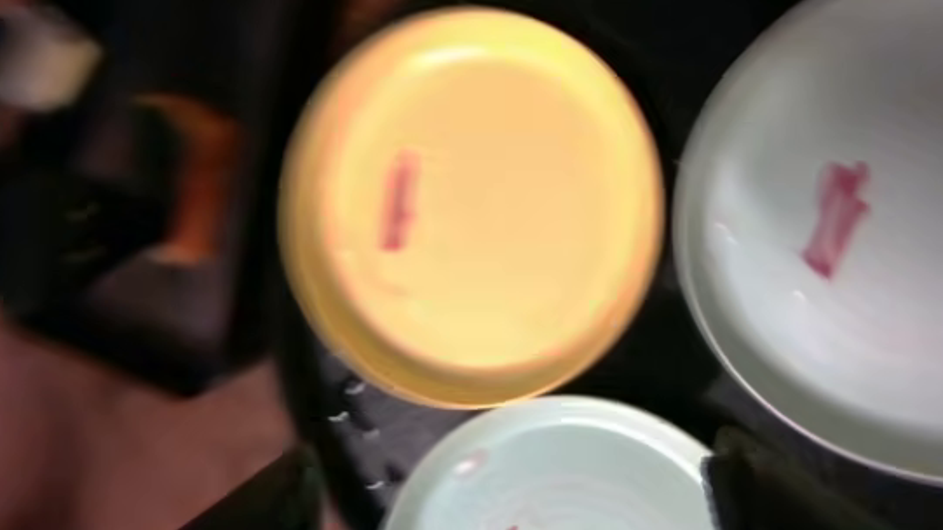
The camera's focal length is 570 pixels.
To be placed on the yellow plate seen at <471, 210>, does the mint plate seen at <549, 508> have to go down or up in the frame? up
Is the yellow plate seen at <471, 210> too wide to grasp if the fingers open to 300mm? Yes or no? no
